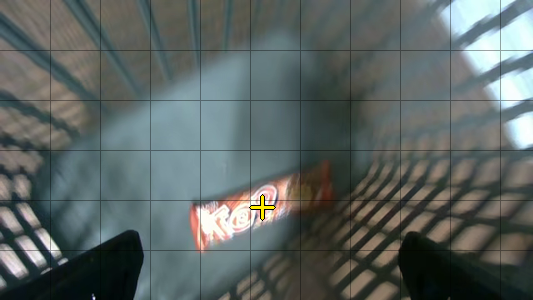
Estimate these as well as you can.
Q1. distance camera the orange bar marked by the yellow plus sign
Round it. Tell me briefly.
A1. Approximately 32 centimetres.

